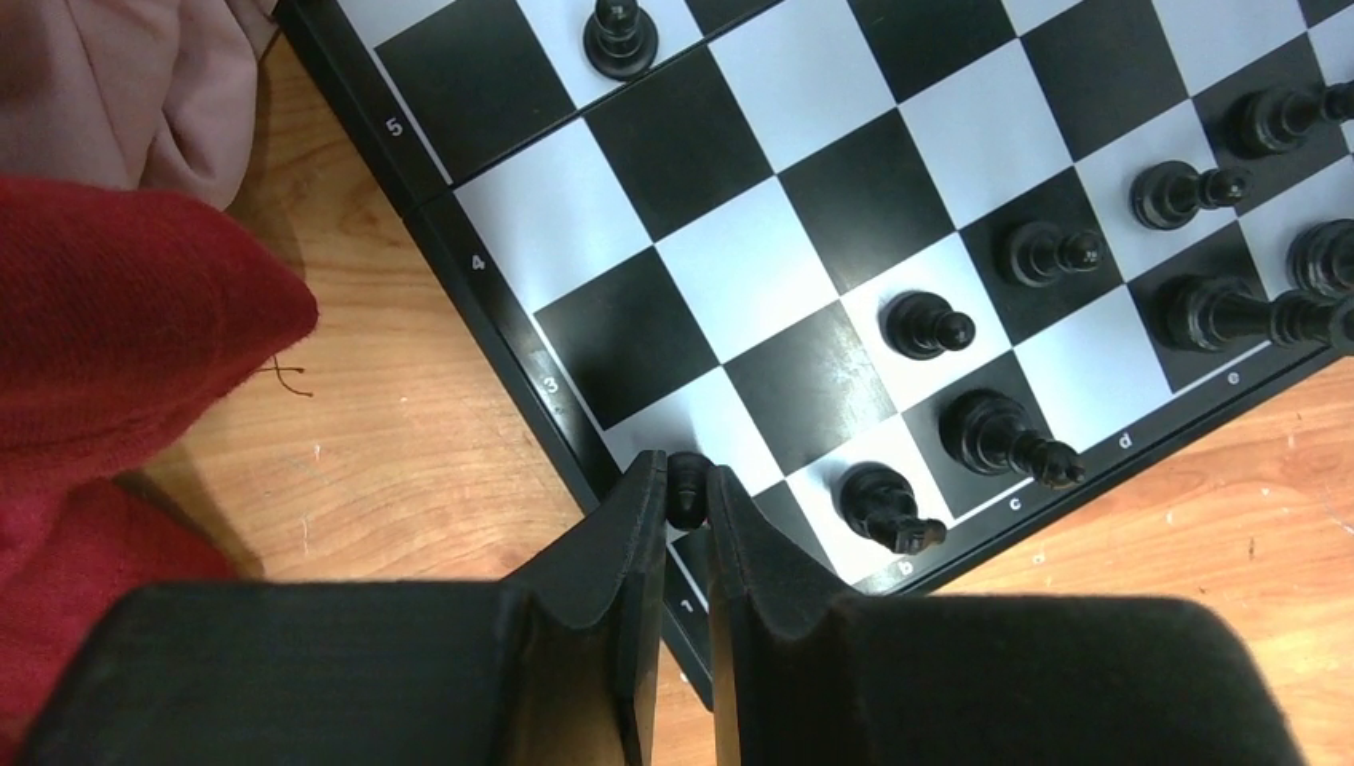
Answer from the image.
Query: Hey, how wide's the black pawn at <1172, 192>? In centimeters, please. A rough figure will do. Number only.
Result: 1
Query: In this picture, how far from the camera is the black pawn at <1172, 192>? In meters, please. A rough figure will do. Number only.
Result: 0.15
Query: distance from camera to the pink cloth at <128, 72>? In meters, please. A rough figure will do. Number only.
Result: 0.11
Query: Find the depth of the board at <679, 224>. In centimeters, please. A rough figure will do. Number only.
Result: 16
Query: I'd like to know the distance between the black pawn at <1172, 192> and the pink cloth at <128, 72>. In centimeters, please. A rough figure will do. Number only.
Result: 21
